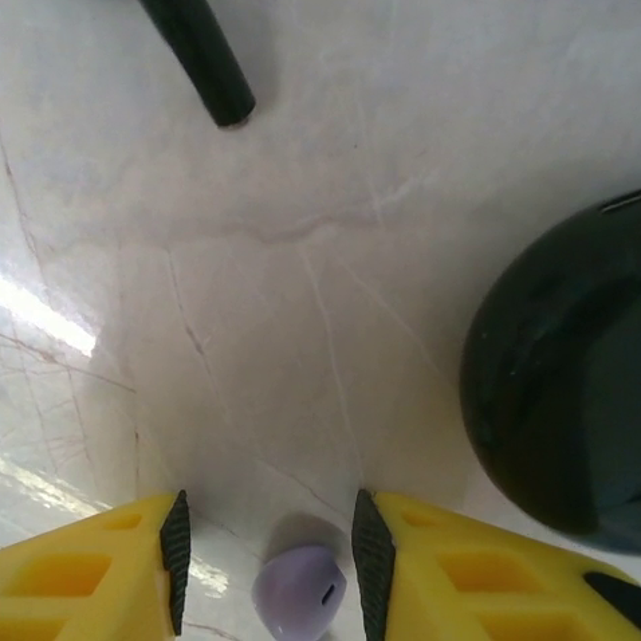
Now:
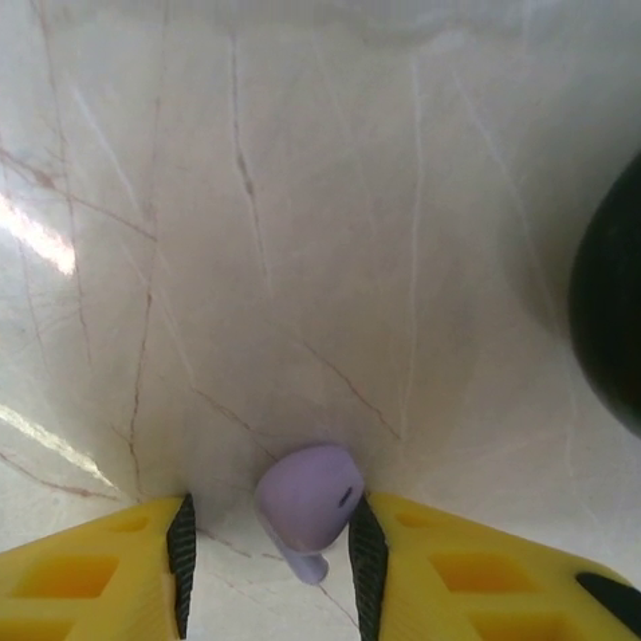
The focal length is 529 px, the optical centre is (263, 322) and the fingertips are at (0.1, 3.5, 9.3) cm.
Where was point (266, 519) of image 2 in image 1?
[263, 615]
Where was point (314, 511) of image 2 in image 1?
[303, 610]
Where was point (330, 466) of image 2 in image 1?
[308, 563]
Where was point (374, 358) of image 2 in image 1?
[327, 468]
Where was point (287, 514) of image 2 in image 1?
[280, 612]
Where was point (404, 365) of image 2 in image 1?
[353, 472]
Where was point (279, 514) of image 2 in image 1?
[273, 611]
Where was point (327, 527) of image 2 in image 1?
[315, 623]
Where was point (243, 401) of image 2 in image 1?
[226, 512]
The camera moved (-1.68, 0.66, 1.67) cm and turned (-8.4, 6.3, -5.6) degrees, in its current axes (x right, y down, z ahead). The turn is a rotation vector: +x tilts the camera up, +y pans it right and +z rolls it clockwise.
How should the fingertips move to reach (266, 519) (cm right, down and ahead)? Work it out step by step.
Same point in image 1: (263, 615)
Lens distortion: small
Without the rotation = (263, 615) rotated by (8.4, -6.3, 5.6) degrees = (183, 519)
Parallax in x = 183 - 266 = -83 px
Pixels from centre = 183 - 263 = -80 px
Depth = (focal length * move right - pixels from centre * move ahead) / parallax = (529 * (-1.68) - (-80) * 1.67) / (-83) = (-888.72 - (-133.6)) / (-83) = -755.12 / (-83) = 9.1 cm
Right of the camera = (x - centre x) * depth / focal length = (266 - 263) * 9.1 / 529 = 0.1 cm
Down from the camera = (y - centre y) * depth / focal length = (519 - 322) * 9.1 / 529 = 3.4 cm
Offset = (right, down, depth) - fingertips = (0.1, 3.4, 9.1) - (0.1, 3.5, 9.3) = (0.0, -0.1, -0.2) cm
Is that point where the fingertips would close? yes
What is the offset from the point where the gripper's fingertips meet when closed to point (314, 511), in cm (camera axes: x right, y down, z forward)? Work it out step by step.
Same point in image 1: (303, 610)
Lens distortion: small
Without the rotation = (303, 610) rotated by (8.4, -6.3, 5.6) degrees = (221, 516)
Parallax in x = 221 - 314 = -93 px
Pixels from centre = 221 - 263 = -42 px
Depth = (focal length * move right - pixels from centre * move ahead) / parallax = (529 * (-1.68) - (-42) * 1.67) / (-93) = (-888.72 - (-70.14)) / (-93) = -818.58 / (-93) = 8.8 cm
Right of the camera = (x - centre x) * depth / focal length = (314 - 263) * 8.8 / 529 = 0.8 cm
Down from the camera = (y - centre y) * depth / focal length = (511 - 322) * 8.8 / 529 = 3.1 cm
Offset = (right, down, depth) - fingertips = (0.8, 3.1, 8.8) - (0.1, 3.5, 9.3) = (0.7, -0.4, -0.5) cm
Is that point where the fingertips would close? yes
